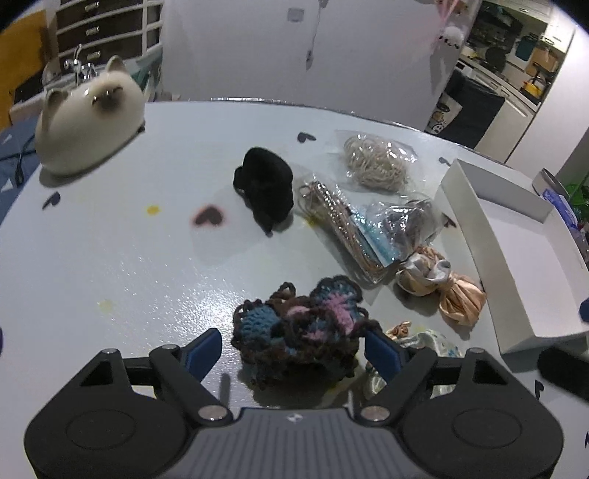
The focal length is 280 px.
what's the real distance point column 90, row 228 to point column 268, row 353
approximately 22.7 cm
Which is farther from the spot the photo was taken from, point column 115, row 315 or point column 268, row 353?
point column 115, row 315
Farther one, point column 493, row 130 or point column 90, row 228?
point column 493, row 130
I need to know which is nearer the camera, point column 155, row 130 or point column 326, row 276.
point column 326, row 276
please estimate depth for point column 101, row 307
approximately 18.5 cm
